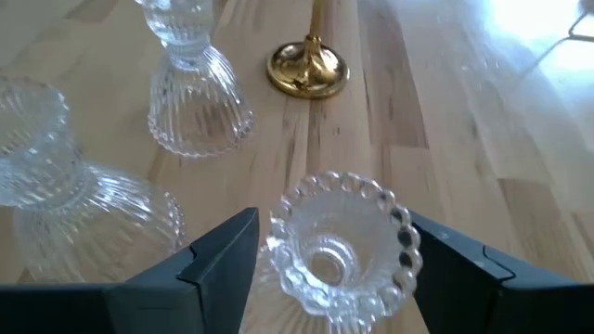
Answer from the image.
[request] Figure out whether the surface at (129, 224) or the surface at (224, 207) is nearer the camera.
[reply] The surface at (129, 224), by the look of it.
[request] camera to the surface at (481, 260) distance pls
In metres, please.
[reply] Close to 0.067 metres.
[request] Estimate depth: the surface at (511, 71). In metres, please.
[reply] The surface at (511, 71) sits about 0.277 metres away.
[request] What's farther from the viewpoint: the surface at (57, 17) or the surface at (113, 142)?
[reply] The surface at (57, 17) is deeper.
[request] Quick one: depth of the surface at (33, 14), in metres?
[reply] Estimated at 0.246 metres.
